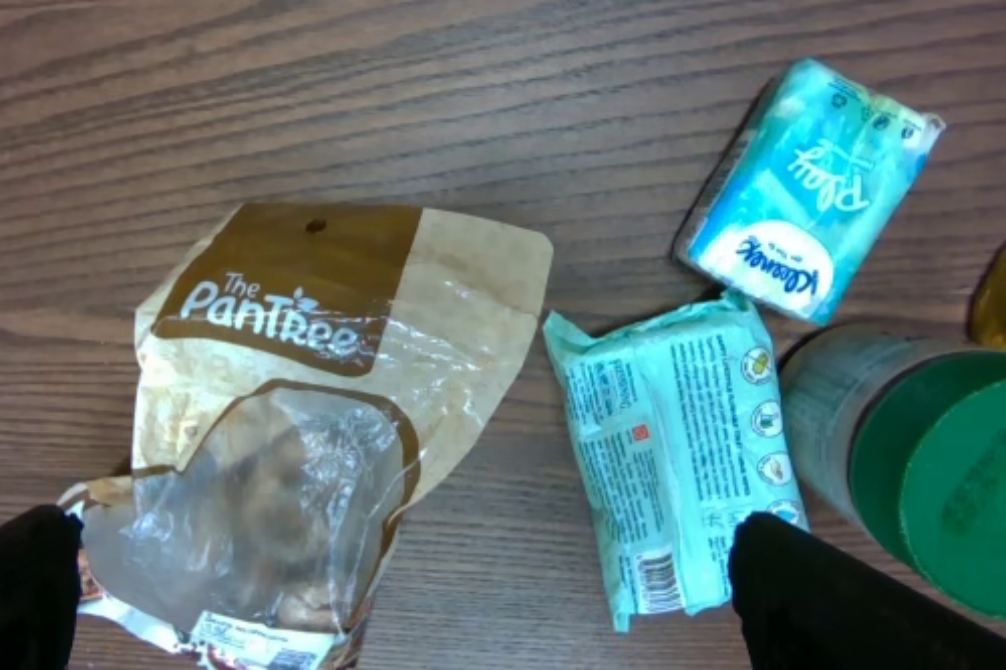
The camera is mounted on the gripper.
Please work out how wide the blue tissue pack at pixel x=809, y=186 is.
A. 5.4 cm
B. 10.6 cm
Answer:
A
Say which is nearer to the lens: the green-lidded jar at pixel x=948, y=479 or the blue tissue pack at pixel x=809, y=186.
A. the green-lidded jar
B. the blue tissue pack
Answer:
A
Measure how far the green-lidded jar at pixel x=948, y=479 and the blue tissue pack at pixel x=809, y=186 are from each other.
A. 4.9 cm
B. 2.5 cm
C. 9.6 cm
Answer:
C
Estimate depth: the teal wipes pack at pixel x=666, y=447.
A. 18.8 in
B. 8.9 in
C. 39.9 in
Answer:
B
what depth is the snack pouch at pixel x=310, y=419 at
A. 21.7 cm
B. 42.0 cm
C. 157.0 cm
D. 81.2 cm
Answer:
A
